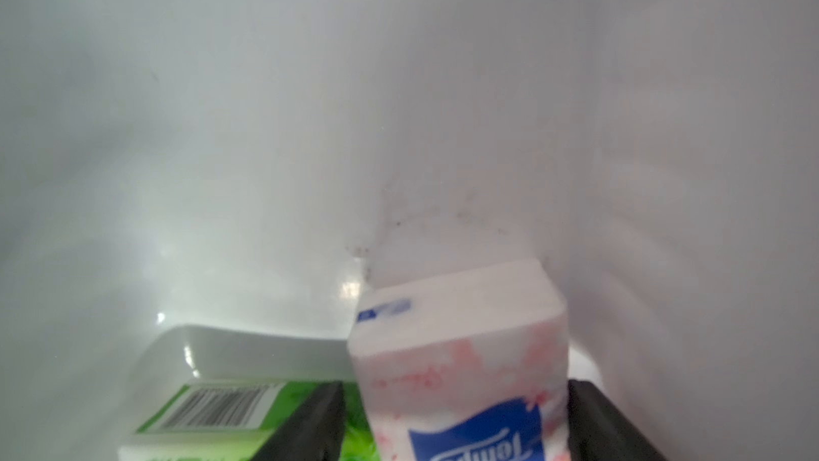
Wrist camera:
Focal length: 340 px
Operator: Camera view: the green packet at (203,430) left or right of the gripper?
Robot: Going by the photo, left.
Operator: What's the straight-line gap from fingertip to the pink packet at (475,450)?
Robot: 12mm away.
